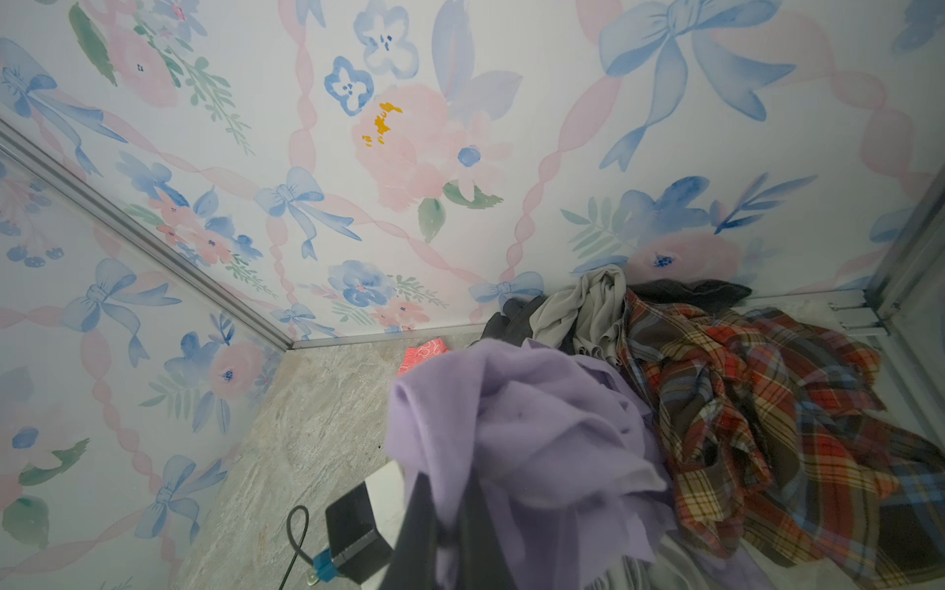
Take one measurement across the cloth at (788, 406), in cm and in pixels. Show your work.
Physical size ≈ 26.4 cm
Edges: (769, 556), (799, 323)
Size in pixels = √((799 - 769)² + (556 - 323)²) = 235 px
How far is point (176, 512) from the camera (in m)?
0.715
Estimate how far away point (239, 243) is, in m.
0.683
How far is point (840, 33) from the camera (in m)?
0.286
